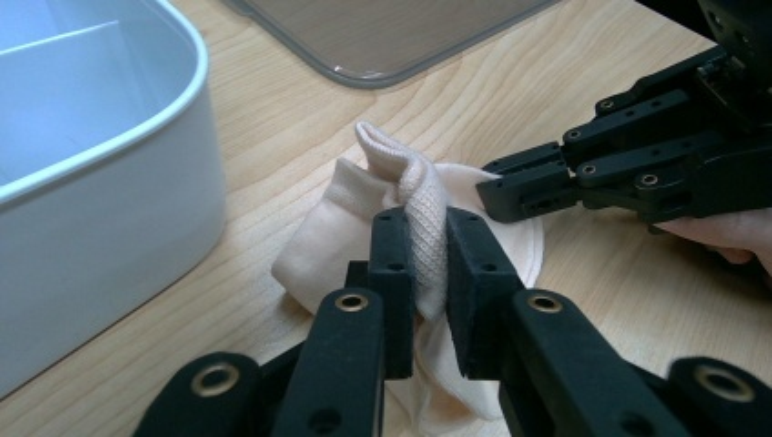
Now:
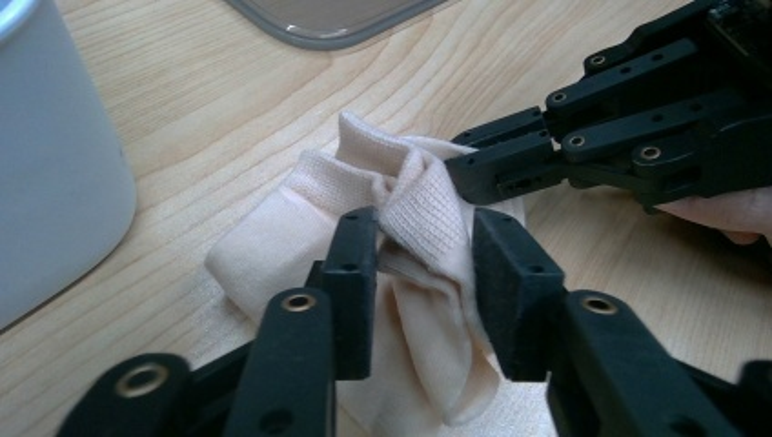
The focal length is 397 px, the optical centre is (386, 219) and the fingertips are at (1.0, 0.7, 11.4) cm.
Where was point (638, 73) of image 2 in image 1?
[640, 116]
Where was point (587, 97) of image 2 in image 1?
[598, 134]
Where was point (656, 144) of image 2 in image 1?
[654, 173]
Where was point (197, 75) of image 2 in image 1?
[266, 110]
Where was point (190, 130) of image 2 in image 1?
[262, 156]
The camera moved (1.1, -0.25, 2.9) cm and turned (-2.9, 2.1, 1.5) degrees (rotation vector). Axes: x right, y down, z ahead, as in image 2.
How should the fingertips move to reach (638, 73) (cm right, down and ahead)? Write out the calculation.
Match in image 1: (640, 116)
Lens distortion: small
With the camera's turn undone = (640, 116) rotated by (2.9, -2.1, -1.5) degrees = (621, 90)
Shift in x = 621 − 638 = -17 px
Pixels from centre = 621 − 386 = 235 px
Depth = (focal length × move right − pixels from centre × move ahead) ÷ shift = (397 × 1.1 − 235 × 2.9) ÷ (-17) = (436.7 − 681.5) ÷ (-17) = -244.8 ÷ (-17) = 14.4 cm
Right of the camera = (x − centre x) × depth ÷ focal length = (638 − 386) × 14.4 ÷ 397 = 9.1 cm
Down from the camera = (y − centre y) × depth ÷ focal length = (73 − 219) × 14.4 ÷ 397 = -5.3 cm
Offset = (right, down, depth) − fingertips = (9.1, -5.3, 14.4) − (1.0, 0.7, 11.4) = (8.1, -6.0, 3.0) cm
Between the fingers? no
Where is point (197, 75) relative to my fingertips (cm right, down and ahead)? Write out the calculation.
Match in image 1: (266, 110)
Lens distortion: small
With the camera's turn undone = (266, 110) rotated by (2.9, -2.1, -1.5) degrees = (245, 90)
Shift in x = 245 − 197 = 48 px
Pixels from centre = 245 − 386 = -141 px
Depth = (focal length × move right − pixels from centre × move ahead) ÷ shift = (397 × 1.1 − (-141) × 2.9) ÷ 48 = (436.7 − (-408.9)) ÷ 48 = 845.6 ÷ 48 = 17.6 cm
Right of the camera = (x − centre x) × depth ÷ focal length = (197 − 386) × 17.6 ÷ 397 = -8.4 cm
Down from the camera = (y − centre y) × depth ÷ focal length = (75 − 219) × 17.6 ÷ 397 = -6.4 cm
Offset = (right, down, depth) − fingertips = (-8.4, -6.4, 17.6) − (1.0, 0.7, 11.4) = (-9.4, -7.1, 6.2) cm
Between the fingers? no
